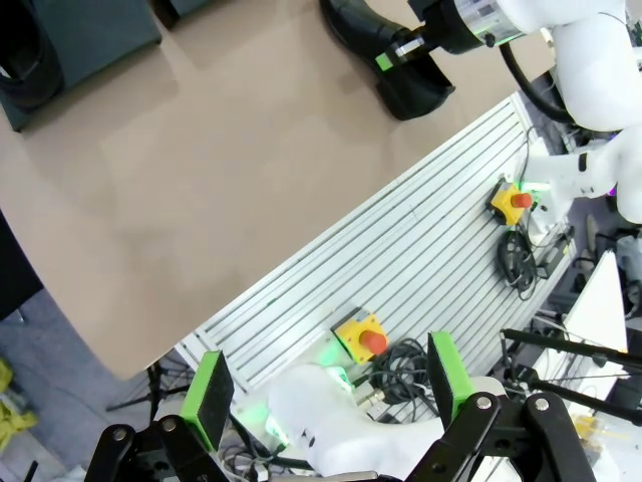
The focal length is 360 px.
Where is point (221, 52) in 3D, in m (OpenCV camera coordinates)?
(-0.145, -0.269, 0.445)

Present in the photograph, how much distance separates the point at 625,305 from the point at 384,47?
99.18 inches

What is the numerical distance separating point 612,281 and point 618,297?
4.59 inches

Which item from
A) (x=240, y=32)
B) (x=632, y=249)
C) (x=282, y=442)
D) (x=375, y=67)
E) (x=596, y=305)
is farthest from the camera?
(x=632, y=249)

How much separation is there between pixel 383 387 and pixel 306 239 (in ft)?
1.271

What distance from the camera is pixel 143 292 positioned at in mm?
426

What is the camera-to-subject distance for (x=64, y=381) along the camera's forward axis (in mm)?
1090

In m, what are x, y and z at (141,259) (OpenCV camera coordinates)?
(-0.233, 0.017, 0.424)

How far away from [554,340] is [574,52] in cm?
52.8

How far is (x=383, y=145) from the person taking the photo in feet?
1.817

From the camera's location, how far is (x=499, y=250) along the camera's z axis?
84.8 cm

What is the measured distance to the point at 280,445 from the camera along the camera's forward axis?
2.024ft

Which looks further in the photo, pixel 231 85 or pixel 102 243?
pixel 231 85

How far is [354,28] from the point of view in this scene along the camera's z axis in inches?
18.53

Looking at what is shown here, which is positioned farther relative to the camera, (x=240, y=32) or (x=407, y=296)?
(x=407, y=296)

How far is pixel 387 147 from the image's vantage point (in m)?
0.557

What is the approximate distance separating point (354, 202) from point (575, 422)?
1.060 metres

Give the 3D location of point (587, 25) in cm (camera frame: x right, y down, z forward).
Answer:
(24.8, -20.9, 23.3)

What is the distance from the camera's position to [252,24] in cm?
45.9

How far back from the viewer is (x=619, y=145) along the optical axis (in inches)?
24.57

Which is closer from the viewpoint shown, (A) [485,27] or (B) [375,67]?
(A) [485,27]

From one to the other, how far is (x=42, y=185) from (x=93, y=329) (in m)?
0.200

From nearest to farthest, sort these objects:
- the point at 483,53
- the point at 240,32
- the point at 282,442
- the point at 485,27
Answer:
1. the point at 485,27
2. the point at 240,32
3. the point at 282,442
4. the point at 483,53
